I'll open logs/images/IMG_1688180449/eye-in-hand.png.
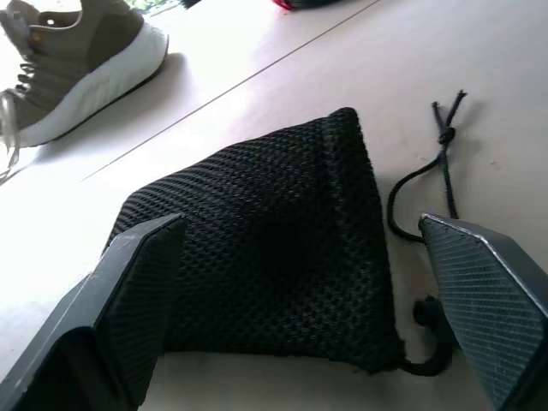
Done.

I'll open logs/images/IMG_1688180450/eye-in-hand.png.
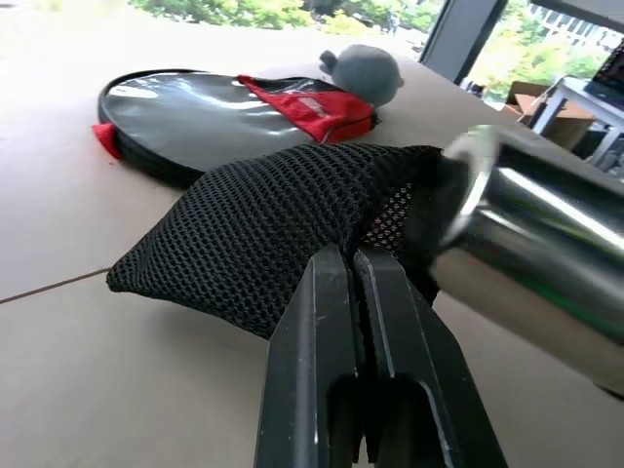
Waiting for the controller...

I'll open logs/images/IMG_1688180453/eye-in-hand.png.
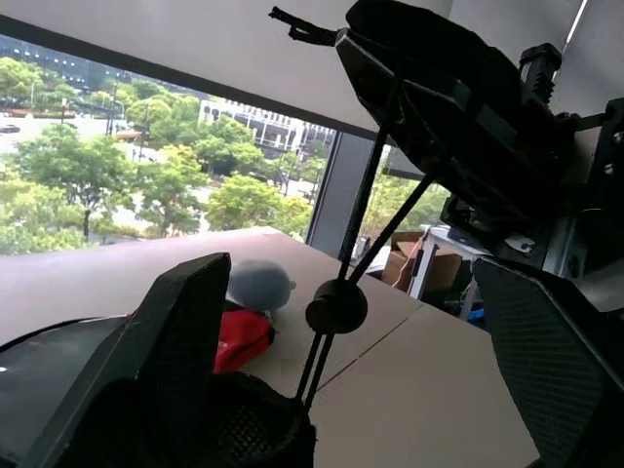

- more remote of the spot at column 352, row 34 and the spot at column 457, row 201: the spot at column 457, row 201
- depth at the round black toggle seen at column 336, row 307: 115 mm
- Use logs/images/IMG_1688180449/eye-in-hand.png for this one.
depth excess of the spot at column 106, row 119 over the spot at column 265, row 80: 114 mm
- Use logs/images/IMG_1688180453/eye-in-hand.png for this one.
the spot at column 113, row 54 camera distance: 563 mm
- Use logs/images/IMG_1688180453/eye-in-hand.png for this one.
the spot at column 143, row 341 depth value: 63 mm
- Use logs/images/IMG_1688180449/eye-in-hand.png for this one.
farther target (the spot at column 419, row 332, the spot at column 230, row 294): the spot at column 230, row 294
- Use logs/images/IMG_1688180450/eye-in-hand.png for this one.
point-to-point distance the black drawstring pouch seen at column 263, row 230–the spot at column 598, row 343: 97 mm
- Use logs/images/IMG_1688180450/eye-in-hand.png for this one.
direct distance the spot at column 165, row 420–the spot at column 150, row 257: 69 mm
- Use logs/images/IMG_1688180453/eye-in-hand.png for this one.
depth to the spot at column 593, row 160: 120 mm
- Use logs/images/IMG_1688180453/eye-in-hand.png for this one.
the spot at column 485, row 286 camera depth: 99 mm
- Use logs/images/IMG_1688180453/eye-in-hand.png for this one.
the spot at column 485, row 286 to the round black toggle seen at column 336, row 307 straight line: 41 mm
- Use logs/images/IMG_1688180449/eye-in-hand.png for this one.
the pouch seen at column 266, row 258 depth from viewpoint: 123 mm
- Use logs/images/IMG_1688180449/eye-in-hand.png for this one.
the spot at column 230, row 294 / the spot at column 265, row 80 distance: 204 mm
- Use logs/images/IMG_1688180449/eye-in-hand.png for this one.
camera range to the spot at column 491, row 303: 68 mm
